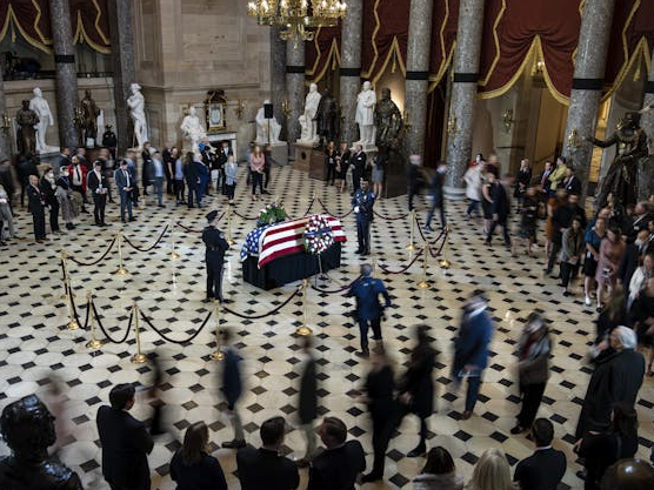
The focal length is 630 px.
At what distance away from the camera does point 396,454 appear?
6.33 meters

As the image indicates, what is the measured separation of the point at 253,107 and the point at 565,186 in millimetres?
11158

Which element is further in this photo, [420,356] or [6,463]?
[420,356]

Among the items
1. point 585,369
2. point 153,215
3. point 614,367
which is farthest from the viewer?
point 153,215

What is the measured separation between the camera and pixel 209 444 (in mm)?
6183

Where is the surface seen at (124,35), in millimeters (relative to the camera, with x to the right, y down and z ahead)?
(-6178, -6368, 18983)

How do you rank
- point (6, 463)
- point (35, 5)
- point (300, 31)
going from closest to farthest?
1. point (6, 463)
2. point (300, 31)
3. point (35, 5)

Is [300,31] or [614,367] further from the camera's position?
[300,31]

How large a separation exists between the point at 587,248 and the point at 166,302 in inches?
258

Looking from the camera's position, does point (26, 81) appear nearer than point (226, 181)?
No

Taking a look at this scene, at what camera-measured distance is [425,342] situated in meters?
5.74

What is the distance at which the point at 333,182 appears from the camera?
18047 millimetres

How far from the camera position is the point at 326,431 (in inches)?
163

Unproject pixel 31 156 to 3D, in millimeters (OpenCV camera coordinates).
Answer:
(-7640, -2277, 15975)

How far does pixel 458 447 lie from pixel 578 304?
4.57 metres

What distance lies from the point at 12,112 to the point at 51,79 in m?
1.79

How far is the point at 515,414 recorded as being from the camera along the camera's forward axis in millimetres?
7096

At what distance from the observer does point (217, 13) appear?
1892 centimetres

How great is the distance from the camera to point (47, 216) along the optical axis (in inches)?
567

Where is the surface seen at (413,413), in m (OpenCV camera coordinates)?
(0.82, 1.60, 5.96)

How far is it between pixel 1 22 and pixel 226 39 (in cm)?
629

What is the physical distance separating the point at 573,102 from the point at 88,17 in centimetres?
1409

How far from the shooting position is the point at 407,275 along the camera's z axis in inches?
441
